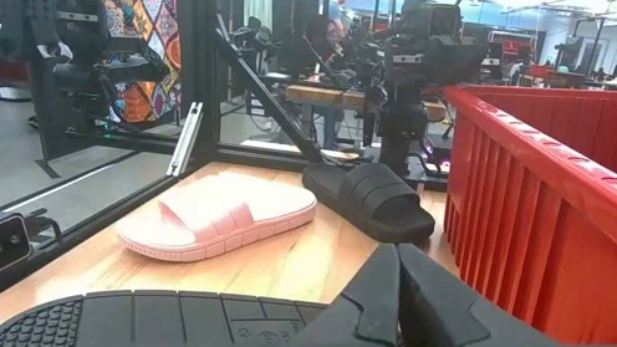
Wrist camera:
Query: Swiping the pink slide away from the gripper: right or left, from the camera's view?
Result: left
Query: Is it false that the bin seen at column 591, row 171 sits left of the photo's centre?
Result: yes
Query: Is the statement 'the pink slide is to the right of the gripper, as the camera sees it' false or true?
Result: false
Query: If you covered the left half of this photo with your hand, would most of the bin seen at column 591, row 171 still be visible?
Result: yes
